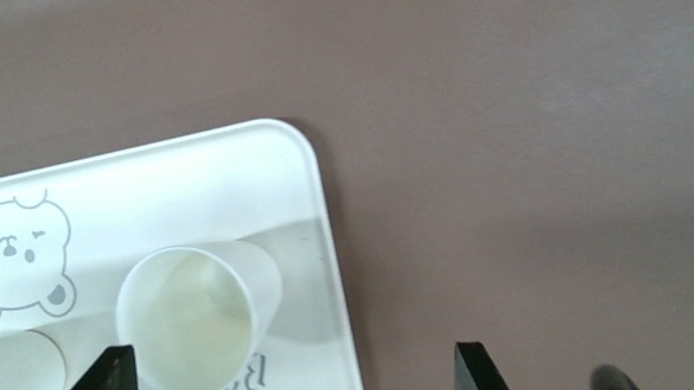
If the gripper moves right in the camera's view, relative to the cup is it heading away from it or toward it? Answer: Away from it.
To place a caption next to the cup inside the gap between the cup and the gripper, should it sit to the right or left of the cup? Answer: Right.
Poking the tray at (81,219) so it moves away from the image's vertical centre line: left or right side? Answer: Right.
